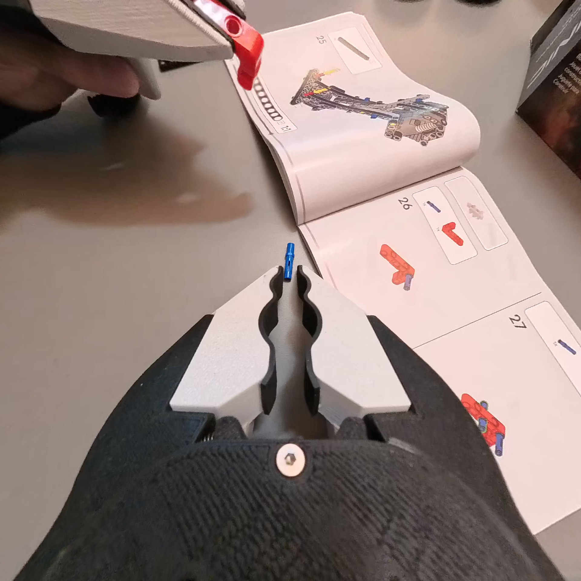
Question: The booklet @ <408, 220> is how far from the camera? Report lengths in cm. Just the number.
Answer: 16

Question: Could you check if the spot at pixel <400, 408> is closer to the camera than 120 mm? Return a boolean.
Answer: True

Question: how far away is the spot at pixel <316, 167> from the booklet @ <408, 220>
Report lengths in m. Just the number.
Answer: 0.07

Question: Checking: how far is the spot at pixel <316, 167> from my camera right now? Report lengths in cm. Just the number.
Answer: 15

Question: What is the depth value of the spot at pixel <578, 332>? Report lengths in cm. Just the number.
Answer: 14

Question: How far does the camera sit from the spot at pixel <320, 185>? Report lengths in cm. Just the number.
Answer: 15

